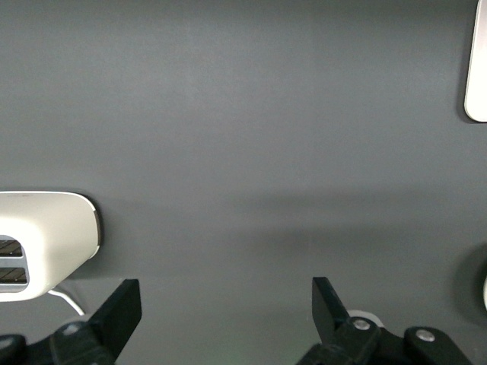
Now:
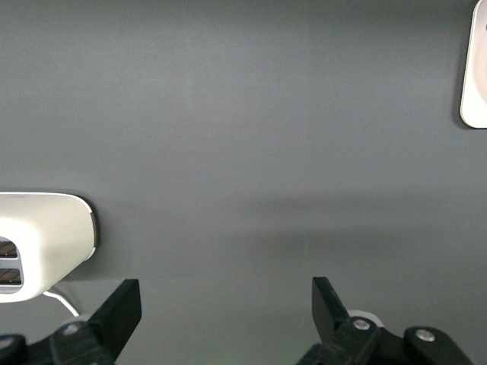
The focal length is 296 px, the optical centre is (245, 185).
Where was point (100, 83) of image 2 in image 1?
[102, 80]
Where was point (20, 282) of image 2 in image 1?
[25, 281]
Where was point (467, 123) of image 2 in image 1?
[471, 117]
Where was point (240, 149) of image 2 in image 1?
[244, 145]
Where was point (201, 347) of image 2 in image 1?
[206, 344]
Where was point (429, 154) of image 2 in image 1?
[433, 149]
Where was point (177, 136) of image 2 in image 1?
[180, 133]
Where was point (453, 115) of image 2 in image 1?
[457, 109]
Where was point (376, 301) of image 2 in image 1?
[380, 296]
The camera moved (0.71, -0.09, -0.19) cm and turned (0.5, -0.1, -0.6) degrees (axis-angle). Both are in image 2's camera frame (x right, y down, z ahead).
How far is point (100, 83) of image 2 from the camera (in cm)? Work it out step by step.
Same point in image 1: (102, 80)
Lens distortion: small
Corrected for the turn = (102, 80) rotated by (-0.5, 0.1, 0.6) degrees = (104, 82)
Parallax in x = 104 - 100 = 4 px, too small to triangulate
Depth by eye ≈ 51.7 cm
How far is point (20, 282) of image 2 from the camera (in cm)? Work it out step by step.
Same point in image 1: (25, 281)
Lens distortion: small
Corrected for the turn = (25, 281) rotated by (-0.5, 0.1, 0.6) degrees = (24, 281)
Parallax in x = 24 - 20 = 4 px, too small to triangulate
Depth by eye ≈ 42.8 cm
